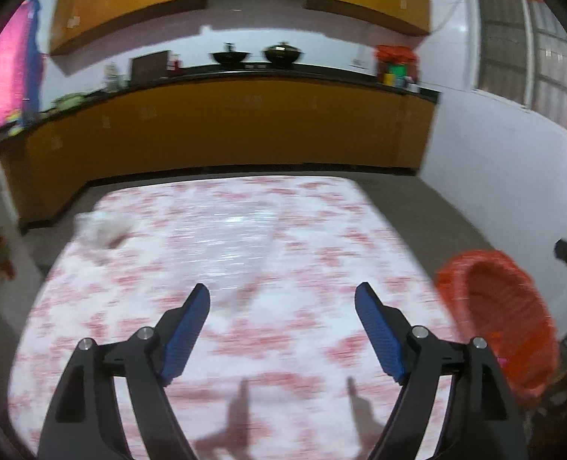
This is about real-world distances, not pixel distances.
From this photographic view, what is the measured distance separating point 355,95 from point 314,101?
320 mm

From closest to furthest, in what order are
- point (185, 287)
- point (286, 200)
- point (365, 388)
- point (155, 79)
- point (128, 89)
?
1. point (365, 388)
2. point (185, 287)
3. point (286, 200)
4. point (128, 89)
5. point (155, 79)

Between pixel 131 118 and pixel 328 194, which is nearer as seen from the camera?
pixel 328 194

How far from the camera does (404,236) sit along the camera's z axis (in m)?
1.16

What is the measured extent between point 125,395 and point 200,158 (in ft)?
5.40

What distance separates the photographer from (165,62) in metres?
1.41

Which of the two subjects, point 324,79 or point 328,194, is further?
point 324,79

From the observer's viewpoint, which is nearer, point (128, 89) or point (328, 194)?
point (328, 194)

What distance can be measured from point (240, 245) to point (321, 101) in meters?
1.49

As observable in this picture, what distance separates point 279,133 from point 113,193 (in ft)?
4.34

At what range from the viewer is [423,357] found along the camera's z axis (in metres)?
0.06

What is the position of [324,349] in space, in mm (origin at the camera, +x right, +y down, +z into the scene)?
(37, 109, 188)

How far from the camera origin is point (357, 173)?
5.925 ft

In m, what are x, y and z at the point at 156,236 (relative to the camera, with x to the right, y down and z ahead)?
(-0.190, 0.009, 0.306)

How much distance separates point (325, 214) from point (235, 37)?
78.76 inches

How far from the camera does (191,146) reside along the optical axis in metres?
1.49

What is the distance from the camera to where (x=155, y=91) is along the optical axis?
3.877 ft

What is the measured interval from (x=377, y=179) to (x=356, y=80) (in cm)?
81.5

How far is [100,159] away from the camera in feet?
4.46

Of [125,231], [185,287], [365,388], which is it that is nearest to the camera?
[365,388]

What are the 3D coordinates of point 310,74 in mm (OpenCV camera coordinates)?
(182, -1060, 1293)

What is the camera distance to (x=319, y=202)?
39.7cm

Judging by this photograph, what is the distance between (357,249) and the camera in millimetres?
305
